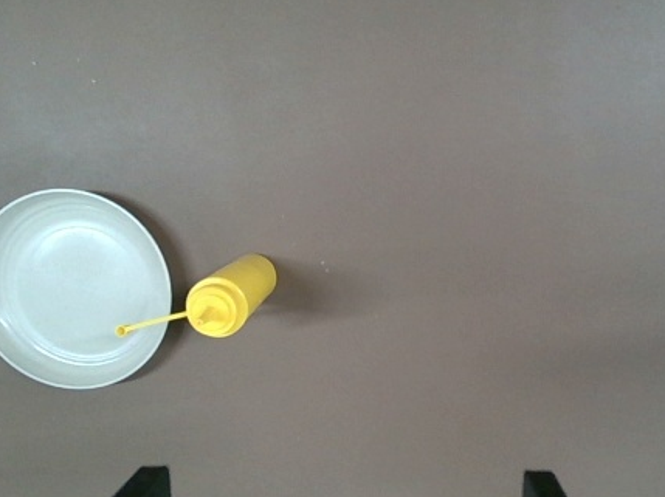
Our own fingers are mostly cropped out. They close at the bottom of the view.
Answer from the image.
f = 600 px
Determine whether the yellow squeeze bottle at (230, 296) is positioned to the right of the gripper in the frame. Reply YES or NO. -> NO.
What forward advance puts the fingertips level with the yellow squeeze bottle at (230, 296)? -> That'd be 29.5 cm.
